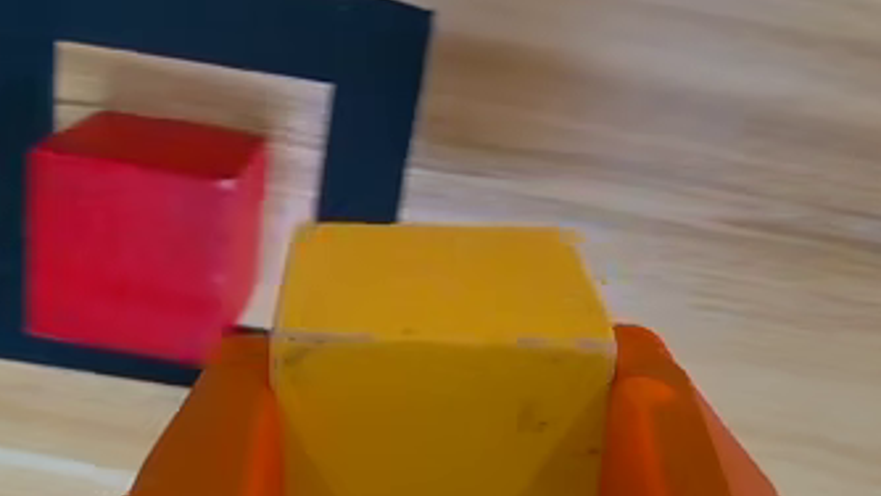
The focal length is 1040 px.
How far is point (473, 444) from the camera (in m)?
0.130
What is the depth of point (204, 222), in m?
0.203
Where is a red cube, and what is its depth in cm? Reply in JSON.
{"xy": [141, 204], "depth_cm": 20.3}
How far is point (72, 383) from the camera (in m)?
0.265
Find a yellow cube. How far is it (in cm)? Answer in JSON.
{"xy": [439, 352], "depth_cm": 12.4}
